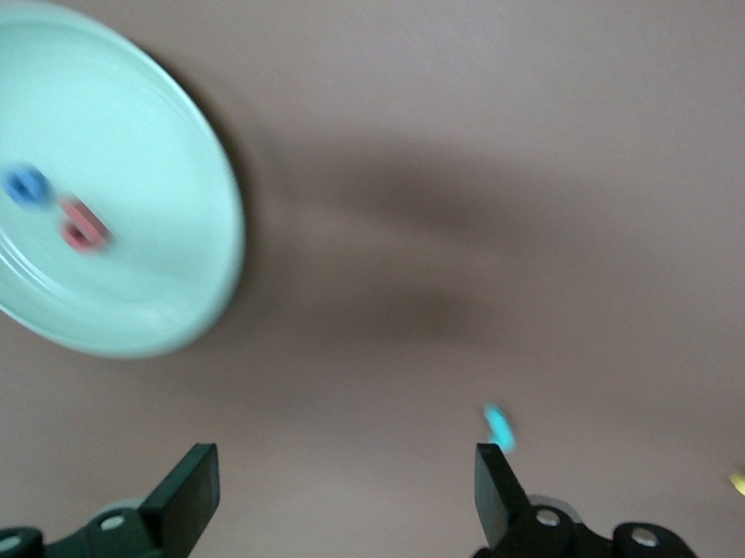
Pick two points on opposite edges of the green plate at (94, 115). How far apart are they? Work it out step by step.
True span ≈ 19.4 cm
Edges: (122, 37), (122, 356)
Span in pixels = 356 − 37 = 319 px
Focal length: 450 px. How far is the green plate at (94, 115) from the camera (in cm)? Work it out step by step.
Depth = focal length × true span ÷ span in pixels = 450 × 19.4 ÷ 319 = 27.4 cm
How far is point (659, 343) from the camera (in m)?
0.284
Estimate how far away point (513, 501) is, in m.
0.115
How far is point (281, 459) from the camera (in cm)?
35.8
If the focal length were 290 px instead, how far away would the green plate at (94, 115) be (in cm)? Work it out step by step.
Depth = focal length × true span ÷ span in pixels = 290 × 19.4 ÷ 319 = 17.6 cm
